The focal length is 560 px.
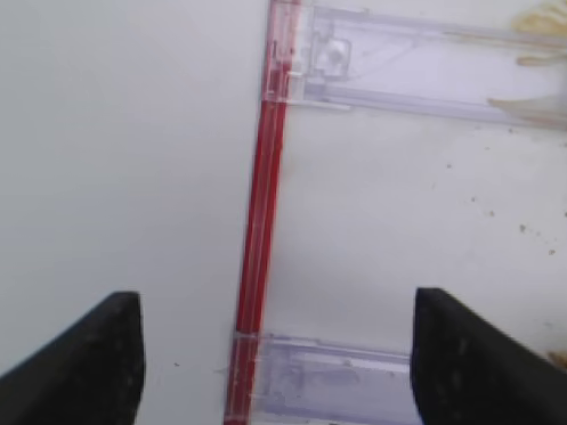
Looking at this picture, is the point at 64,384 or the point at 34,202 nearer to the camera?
the point at 64,384

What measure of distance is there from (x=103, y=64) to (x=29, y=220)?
72mm

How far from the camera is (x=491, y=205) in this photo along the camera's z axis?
229 mm

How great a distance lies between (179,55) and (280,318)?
116mm

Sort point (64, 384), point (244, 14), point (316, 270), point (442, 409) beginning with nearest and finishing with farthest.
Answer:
point (64, 384)
point (442, 409)
point (244, 14)
point (316, 270)

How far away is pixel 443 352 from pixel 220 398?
168 mm

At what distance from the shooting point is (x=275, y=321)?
0.792 feet

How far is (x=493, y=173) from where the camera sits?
0.226m

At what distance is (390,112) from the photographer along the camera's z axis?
0.221 meters

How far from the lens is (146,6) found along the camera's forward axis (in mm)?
213

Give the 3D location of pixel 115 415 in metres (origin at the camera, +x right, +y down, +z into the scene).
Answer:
(-0.030, 0.037, 0.102)

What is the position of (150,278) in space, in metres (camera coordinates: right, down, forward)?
(-0.057, 0.028, 0.238)

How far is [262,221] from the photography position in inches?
9.11

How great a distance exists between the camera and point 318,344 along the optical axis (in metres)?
0.243

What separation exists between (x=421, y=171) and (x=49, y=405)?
179 mm

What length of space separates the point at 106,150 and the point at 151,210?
30 millimetres

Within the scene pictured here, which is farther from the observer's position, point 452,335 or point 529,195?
point 529,195

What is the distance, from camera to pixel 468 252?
0.233m

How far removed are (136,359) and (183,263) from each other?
0.123m

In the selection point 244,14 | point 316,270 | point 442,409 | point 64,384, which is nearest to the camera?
point 64,384

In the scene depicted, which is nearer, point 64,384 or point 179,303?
point 64,384

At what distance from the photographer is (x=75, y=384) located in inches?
3.32

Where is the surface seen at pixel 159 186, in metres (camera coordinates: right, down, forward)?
(-0.051, -0.011, 0.229)
